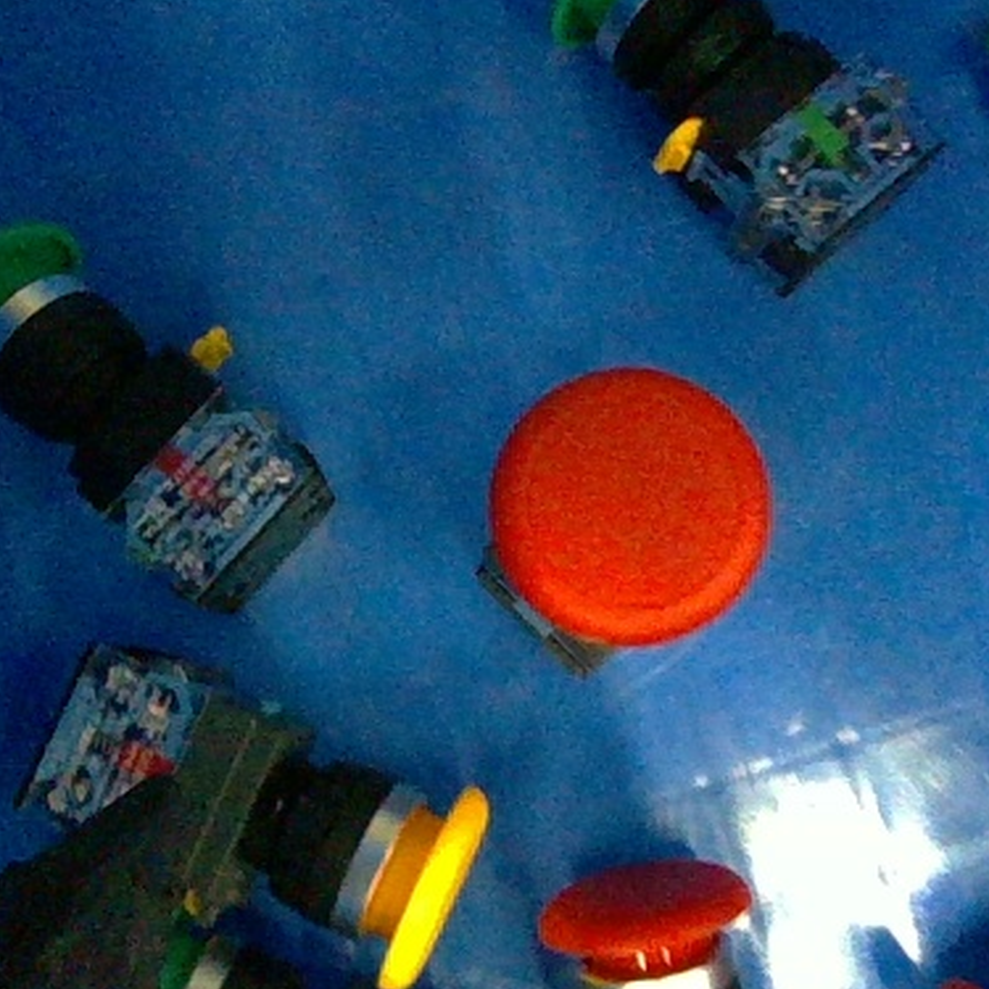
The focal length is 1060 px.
> Please work out how wide the red cap @ column 629, row 489 is.
Roughly 3.6 centimeters.
> Give the depth of the red button @ column 639, row 919 relative to the camera.
Roughly 17.2 centimeters.
> Find the distance between the red cap @ column 629, row 489 and the camera.
Roughly 13.8 centimeters.
